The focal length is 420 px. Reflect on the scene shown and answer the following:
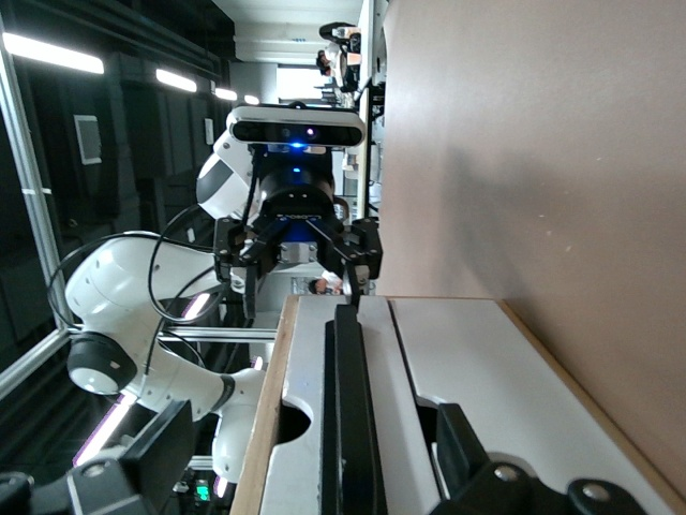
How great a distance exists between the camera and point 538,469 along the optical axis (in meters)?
0.192

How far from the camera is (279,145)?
0.386 metres

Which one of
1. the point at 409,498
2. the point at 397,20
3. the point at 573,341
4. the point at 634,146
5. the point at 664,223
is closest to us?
the point at 409,498

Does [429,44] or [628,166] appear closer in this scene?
[628,166]

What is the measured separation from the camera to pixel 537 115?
0.332m

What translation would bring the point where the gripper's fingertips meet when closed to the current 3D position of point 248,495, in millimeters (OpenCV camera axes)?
(-32, 43, 16)

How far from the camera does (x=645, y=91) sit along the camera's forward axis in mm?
216

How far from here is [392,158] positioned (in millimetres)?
1121

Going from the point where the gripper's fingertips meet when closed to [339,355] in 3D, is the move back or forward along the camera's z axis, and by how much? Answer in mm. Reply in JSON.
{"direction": "forward", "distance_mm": 58}

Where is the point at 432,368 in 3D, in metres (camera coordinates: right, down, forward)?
(0.056, 0.071, 0.270)

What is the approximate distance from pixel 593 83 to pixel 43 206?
5.333 ft

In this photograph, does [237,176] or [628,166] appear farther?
[237,176]

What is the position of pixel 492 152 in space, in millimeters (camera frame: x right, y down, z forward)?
(151, -109, 425)

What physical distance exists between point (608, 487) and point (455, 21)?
1.991ft

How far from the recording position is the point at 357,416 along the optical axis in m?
0.177

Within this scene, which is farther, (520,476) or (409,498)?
(409,498)

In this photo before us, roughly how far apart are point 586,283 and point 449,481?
7.49 inches

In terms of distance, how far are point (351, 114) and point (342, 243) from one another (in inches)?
4.72

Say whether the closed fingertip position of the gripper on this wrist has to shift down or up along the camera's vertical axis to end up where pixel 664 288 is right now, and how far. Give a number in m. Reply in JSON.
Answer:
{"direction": "up", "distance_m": 0.046}

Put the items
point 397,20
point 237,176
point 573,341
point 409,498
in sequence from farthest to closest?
1. point 397,20
2. point 237,176
3. point 573,341
4. point 409,498

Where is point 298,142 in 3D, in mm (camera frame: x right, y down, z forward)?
(-43, -106, 377)

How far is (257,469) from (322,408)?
47mm

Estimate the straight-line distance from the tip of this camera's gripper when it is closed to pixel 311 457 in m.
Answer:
0.048

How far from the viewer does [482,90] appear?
0.456 m

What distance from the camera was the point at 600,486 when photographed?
0.313ft

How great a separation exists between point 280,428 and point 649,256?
0.707 ft

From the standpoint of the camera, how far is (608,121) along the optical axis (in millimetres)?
246
